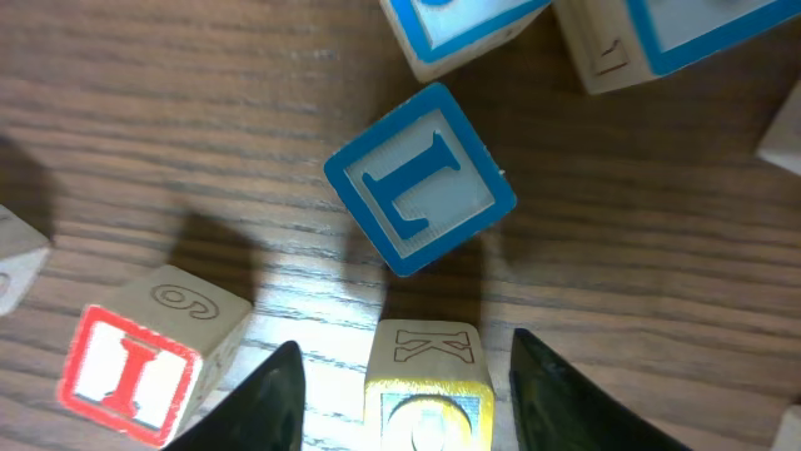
What translation, sideways and vertical only, points the jaws at the block near (416, 176)?
[A] right: 0.2 inches, then down: 1.8 inches
[B] right: 0.2 inches, then up: 1.8 inches

B

how far in front of the tool tip is the block near (416, 176), along the approach

0.3 inches.

Sideways adjustment for the wooden cube near (429, 395)?

Right: 0.3 inches.

Vertical offset of the wooden cube near (429, 395) w.r.t. gripper axis, tool frame.

Down: 0.1 inches.

how far away is the wooden cube near (429, 395) from the camera in this shot
[A] 6.4 inches
[B] 3.6 inches

B

